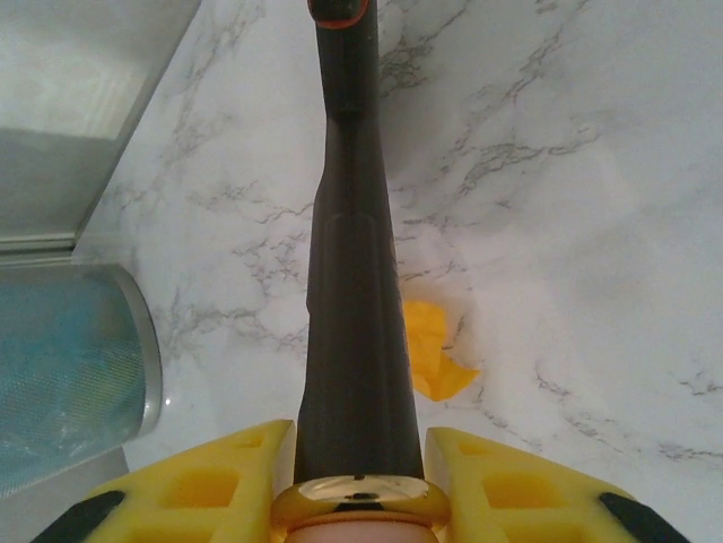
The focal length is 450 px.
Hey, which is nearer the camera, the spot at x=455, y=377 or the dark brush handle at x=353, y=284? Use a full sentence.
Answer:
Of the spot at x=455, y=377 and the dark brush handle at x=353, y=284, the lower depth value goes to the dark brush handle at x=353, y=284.
Hey, which is nearer the camera, the spot at x=484, y=441 or the spot at x=669, y=484? Use a full sentence.
Answer:
Of the spot at x=484, y=441 and the spot at x=669, y=484, the lower depth value goes to the spot at x=484, y=441.
Hey, which is nearer the camera, the spot at x=571, y=282 or the spot at x=449, y=491? Use a full sentence.
Answer:
Of the spot at x=571, y=282 and the spot at x=449, y=491, the lower depth value goes to the spot at x=449, y=491.
